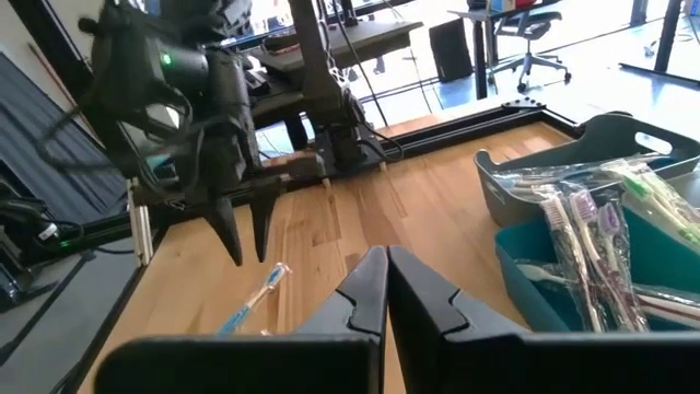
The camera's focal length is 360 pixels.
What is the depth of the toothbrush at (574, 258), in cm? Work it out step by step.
Actual size ≈ 11.5 cm
Opposite edges: (549, 198), (602, 325)
Apparent size = √((602 − 549)² + (325 − 198)²) = 138 px
Depth = focal length × actual size / apparent size = 360 × 11.5 / 138 = 30.0 cm
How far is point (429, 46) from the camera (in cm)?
352.5
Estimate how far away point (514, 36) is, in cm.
293.1
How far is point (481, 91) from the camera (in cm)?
262.4
